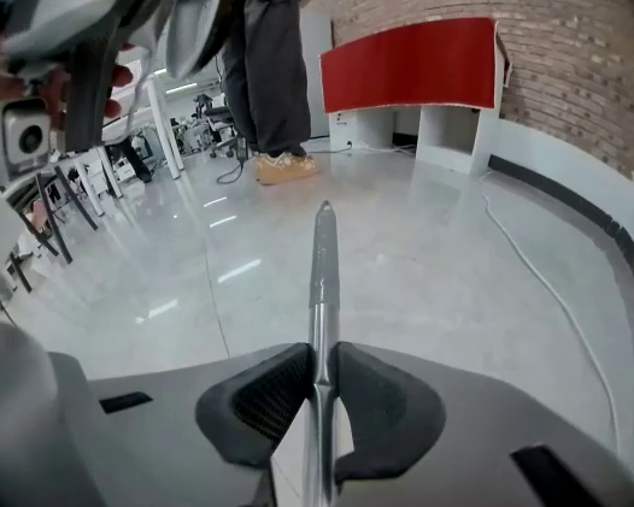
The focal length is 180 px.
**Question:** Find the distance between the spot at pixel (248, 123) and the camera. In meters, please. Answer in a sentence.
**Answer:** Along the camera's viewing axis, the spot at pixel (248, 123) is 0.522 meters out.

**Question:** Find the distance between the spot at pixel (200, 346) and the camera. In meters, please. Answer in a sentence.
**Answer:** Along the camera's viewing axis, the spot at pixel (200, 346) is 0.184 meters out.

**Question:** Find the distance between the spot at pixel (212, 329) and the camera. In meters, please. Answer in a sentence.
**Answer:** Along the camera's viewing axis, the spot at pixel (212, 329) is 0.202 meters out.

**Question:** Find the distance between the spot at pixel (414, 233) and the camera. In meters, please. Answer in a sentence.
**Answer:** Along the camera's viewing axis, the spot at pixel (414, 233) is 0.321 meters out.

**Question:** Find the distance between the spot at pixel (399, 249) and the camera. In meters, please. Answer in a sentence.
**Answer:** Along the camera's viewing axis, the spot at pixel (399, 249) is 0.288 meters out.

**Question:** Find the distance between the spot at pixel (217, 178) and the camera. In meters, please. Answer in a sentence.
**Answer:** Along the camera's viewing axis, the spot at pixel (217, 178) is 0.819 meters out.

